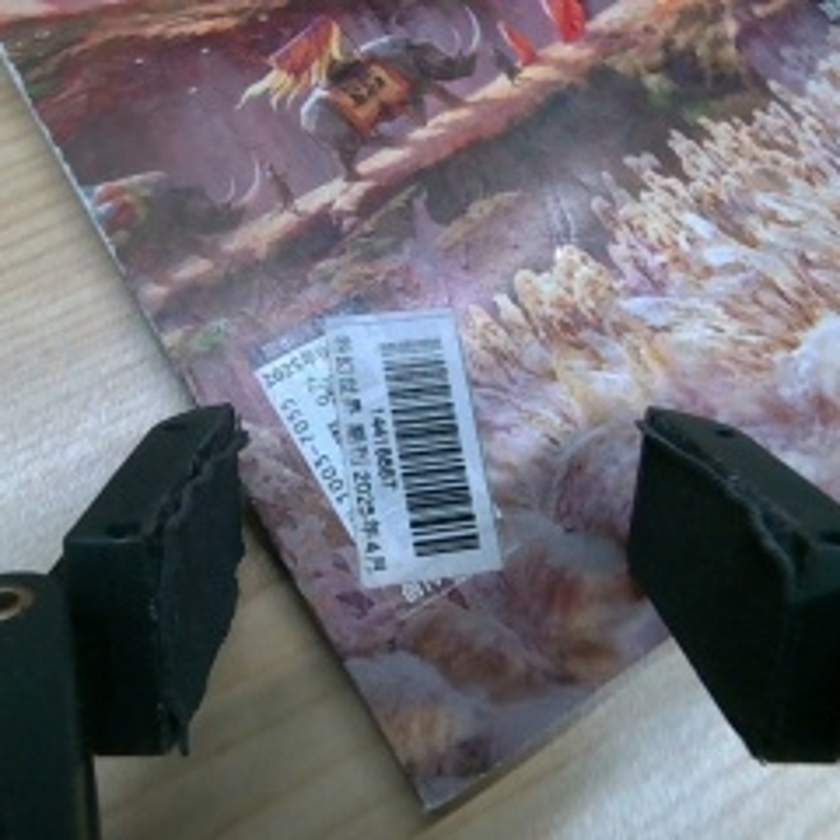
Can you measure the barcode sticker near (411, 453) to the book near (491, 222)? Answer in a sentence.
Answer:
The straight-line distance between the barcode sticker near (411, 453) and the book near (491, 222) is 0.042 m.
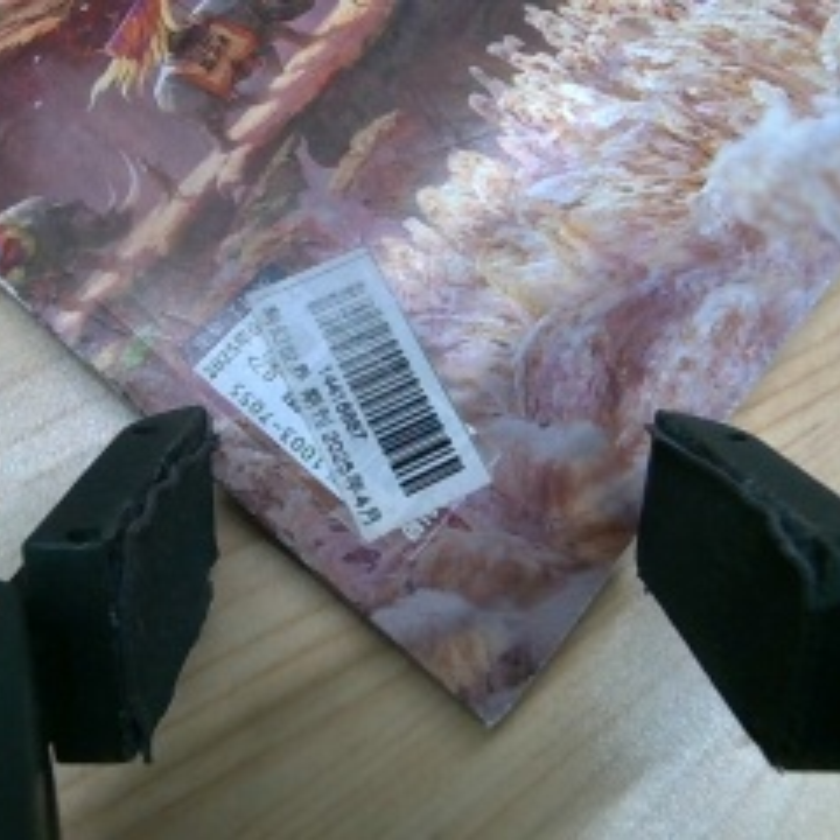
Can you measure the barcode sticker near (386, 428) to the book near (439, 232)? Answer in a sentence.
Answer:
The straight-line distance between the barcode sticker near (386, 428) and the book near (439, 232) is 0.033 m.
